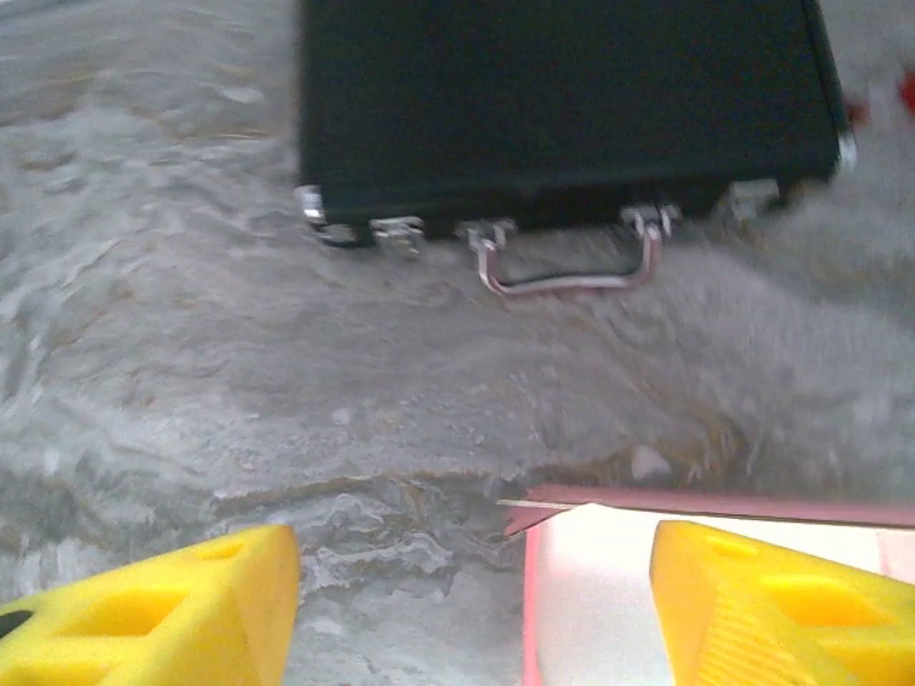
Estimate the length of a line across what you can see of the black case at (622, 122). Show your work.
True span ≈ 28.9 cm
Edge pixels: (300, 122), (848, 122)
Span in the image = 848 − 300 = 548 px
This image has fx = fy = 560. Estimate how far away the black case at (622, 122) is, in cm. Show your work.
Depth = focal length × true span / span in the image = 560 × 28.9 / 548 = 29.5 cm
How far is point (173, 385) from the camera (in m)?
0.342
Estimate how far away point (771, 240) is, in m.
0.345
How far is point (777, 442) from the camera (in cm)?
31.9
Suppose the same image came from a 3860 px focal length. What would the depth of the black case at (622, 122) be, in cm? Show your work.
Depth = focal length × true span / span in the image = 3860 × 28.9 / 548 = 203.6 cm
